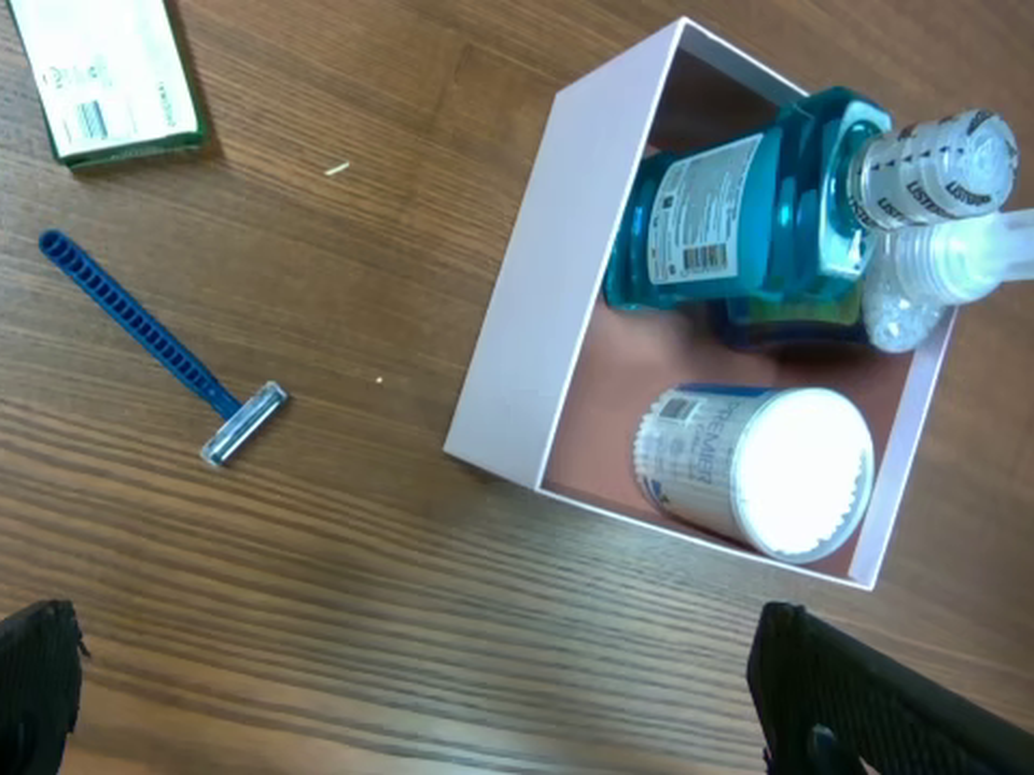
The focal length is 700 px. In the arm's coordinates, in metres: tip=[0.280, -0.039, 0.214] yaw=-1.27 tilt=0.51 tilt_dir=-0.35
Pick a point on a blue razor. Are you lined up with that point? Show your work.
Blue razor: at (242, 416)
Spot straight below the gripper: (251, 439)
Error right in the image ≈ -0.004 m
Error up in the image ≈ 0.011 m
Image right, in the arm's axes = (cos(yaw), sin(yaw)) = (cos(-1.27), sin(-1.27)) = (0.296, -0.955)
Image up, in the arm's axes = (-sin(yaw), cos(yaw)) = (0.955, 0.296)
Move = error right × image right + error up × image up = -0.004 × (0.296, -0.955) + 0.011 × (0.955, 0.296) = (0.009, 0.007) m
New position = tip + move = (0.280, -0.039) + (0.009, 0.007) = (0.289, -0.032) m
Length of the move = √(0.009² + 0.007²) = 0.011 m
Lined up (within 0.02 m)? 0.011 < 0.02, so yes
